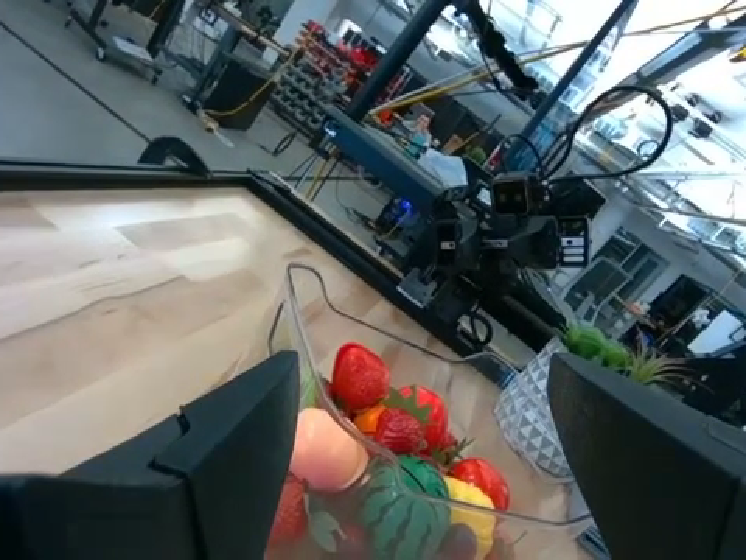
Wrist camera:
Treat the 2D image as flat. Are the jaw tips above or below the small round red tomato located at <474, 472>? above
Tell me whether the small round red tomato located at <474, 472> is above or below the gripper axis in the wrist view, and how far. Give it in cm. 18.2cm down
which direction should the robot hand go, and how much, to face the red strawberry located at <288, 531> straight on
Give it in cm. 5.7cm left, then 14.6cm down
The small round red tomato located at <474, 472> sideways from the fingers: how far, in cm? 5.4cm right
